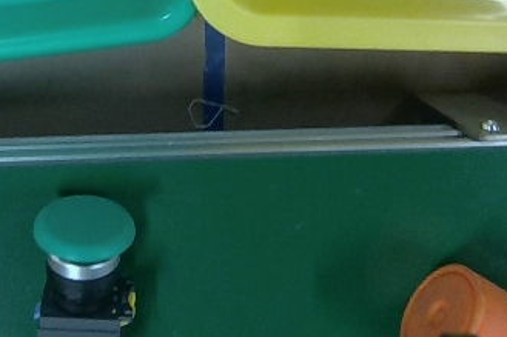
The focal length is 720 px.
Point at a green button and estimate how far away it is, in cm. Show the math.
Position in the image: (85, 230)
Edges: (34, 230), (134, 230)
Span in the image = 134 − 34 = 100 px
Real span ≈ 3.9 cm
Depth = focal length × real span ÷ span in the image = 720 × 3.9 ÷ 100 = 28.1 cm
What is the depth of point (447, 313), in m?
0.289
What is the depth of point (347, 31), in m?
0.316
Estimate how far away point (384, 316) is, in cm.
31.1
